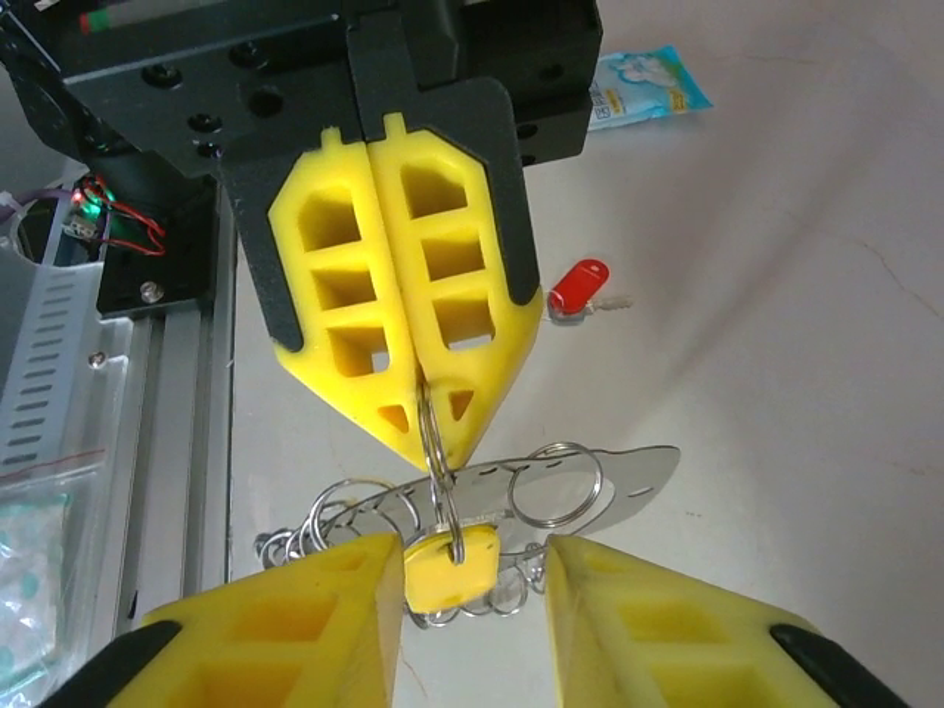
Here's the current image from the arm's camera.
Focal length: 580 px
(1) In pixel coordinates with the origin at the top-left and y increasing downward, which has the larger y value: the red-headed key @ (578,285) or the yellow-headed metal key @ (444,573)?
Solution: The yellow-headed metal key
(2) To make 'the red-headed key @ (578,285) is ___ the camera than the yellow-headed metal key @ (444,573)' false, which would you put in the blank, closer to or farther from?
Solution: Closer to
